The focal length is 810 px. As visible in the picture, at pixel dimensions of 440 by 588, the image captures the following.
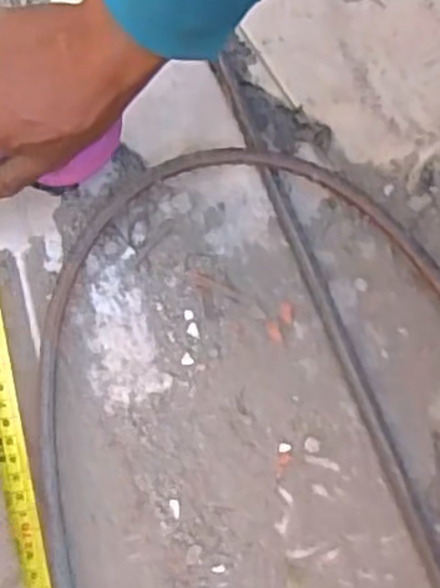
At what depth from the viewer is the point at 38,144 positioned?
42.6 centimetres

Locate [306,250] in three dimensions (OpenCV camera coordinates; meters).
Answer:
(0.052, -0.028, 0.504)

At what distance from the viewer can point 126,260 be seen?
1.639 ft

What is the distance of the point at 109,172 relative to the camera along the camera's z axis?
51.3 cm

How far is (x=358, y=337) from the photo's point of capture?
0.504 metres

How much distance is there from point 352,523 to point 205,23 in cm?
28.7

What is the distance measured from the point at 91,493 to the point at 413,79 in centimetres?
34.5

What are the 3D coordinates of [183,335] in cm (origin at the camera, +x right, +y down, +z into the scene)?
(-2.3, 2.4, 49.0)

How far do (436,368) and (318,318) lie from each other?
0.076m

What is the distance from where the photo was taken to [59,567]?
1.427ft

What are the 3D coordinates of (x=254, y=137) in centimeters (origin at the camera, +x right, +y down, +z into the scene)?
(2.2, -10.2, 52.7)

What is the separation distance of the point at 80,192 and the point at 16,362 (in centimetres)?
11.7

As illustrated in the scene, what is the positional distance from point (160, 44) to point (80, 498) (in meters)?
0.253

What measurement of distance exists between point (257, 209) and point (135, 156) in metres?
0.086

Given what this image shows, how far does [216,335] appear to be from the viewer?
49.2 centimetres

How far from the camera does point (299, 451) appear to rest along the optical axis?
18.85 inches

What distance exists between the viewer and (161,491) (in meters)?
0.466

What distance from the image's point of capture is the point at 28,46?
0.418 meters
